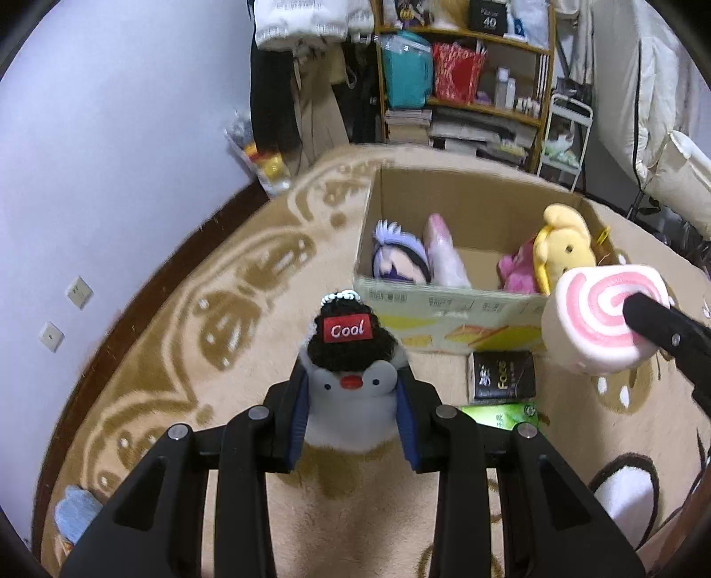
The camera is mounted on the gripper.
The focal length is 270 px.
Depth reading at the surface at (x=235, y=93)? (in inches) The camera sees the surface at (x=235, y=93) at a depth of 35.0 inches.
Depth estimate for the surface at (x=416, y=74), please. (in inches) The z-distance from the camera to the surface at (x=416, y=74) is 30.4 inches.
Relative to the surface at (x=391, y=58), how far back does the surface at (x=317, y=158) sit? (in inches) How much farther the surface at (x=317, y=158) is than the surface at (x=391, y=58) from the camera: 15.2 inches.
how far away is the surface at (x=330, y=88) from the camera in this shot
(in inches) The estimated depth of the surface at (x=330, y=88) from the camera is 34.7 inches.
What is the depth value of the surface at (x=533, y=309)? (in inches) The distance between the camera and the surface at (x=533, y=309) comes out to 6.4 inches.
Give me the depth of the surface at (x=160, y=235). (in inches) From where the picture was taken, the surface at (x=160, y=235) is about 35.0 inches away.
